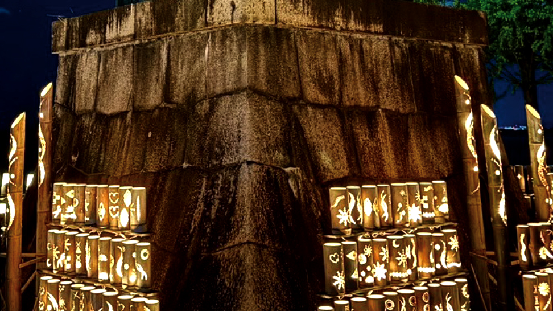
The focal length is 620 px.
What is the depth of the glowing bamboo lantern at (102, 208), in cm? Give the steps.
Endpoints: (102, 184), (102, 227)
Physical size ≈ 31.6 cm
Apparent size = 227 - 184 = 43 px
Distance = focal length · physical size / apparent size = 620 · 31.6 / 43 = 455.6 cm
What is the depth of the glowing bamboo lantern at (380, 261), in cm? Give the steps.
Endpoints: (380, 237), (382, 286)
Physical size ≈ 33.3 cm
Apparent size = √((382 - 380)² + (286 - 237)²) = 49 px
Distance = focal length · physical size / apparent size = 620 · 33.3 / 49 = 421.3 cm
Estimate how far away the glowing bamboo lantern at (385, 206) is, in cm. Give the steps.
Endpoints: (382, 183), (386, 228)
Physical size ≈ 31.7 cm
Apparent size = √((386 - 382)² + (228 - 183)²) = 45 px
Distance = focal length · physical size / apparent size = 620 · 31.7 / 45 = 436.8 cm
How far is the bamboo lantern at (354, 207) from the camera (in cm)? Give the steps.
Endpoints: (353, 185), (355, 229)
Physical size ≈ 29.9 cm
Apparent size = √((355 - 353)² + (229 - 185)²) = 44 px
Distance = focal length · physical size / apparent size = 620 · 29.9 / 44 = 421.3 cm
